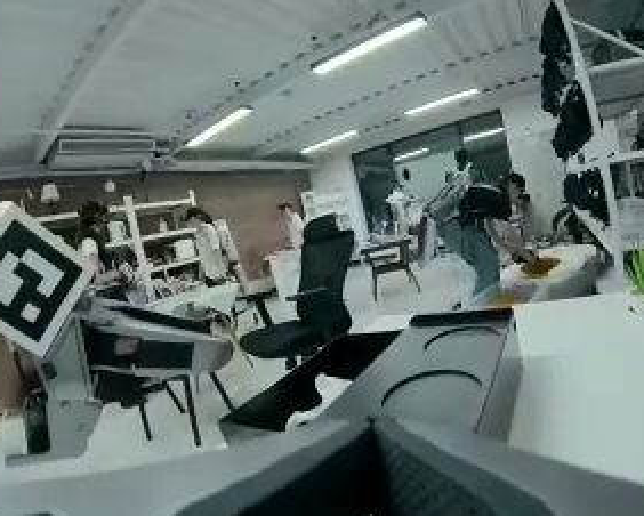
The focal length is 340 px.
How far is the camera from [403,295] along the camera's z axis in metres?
3.939

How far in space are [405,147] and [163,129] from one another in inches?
138.43

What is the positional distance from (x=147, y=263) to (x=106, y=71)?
2272 millimetres

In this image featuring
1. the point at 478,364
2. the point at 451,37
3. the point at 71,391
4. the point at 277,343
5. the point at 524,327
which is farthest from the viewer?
the point at 451,37

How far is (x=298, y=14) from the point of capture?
9.038 feet

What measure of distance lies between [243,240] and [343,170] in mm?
1878

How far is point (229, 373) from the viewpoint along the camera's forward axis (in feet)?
9.194

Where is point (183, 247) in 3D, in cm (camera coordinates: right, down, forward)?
(-190.3, -13.6, 468.2)

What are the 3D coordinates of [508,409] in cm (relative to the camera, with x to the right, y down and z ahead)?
(16.5, 14.1, 27.1)

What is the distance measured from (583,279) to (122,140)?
5.169 metres

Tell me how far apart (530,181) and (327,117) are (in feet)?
11.390

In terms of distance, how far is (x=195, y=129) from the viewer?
4634 millimetres

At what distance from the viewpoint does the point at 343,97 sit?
193.51 inches

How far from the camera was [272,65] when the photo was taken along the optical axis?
3610mm

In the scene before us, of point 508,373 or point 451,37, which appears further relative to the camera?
point 451,37

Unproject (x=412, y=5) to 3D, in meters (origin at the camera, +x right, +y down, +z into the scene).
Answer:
(0.780, -2.381, 2.723)

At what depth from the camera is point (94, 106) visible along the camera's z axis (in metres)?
3.392

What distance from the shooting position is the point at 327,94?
15.496 ft

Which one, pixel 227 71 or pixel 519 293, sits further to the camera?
pixel 227 71

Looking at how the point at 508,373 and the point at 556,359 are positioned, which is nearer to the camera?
the point at 508,373

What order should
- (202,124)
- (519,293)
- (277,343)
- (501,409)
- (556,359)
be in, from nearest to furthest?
(501,409), (556,359), (277,343), (519,293), (202,124)

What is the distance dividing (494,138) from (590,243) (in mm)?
2658

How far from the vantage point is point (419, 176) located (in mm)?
4971
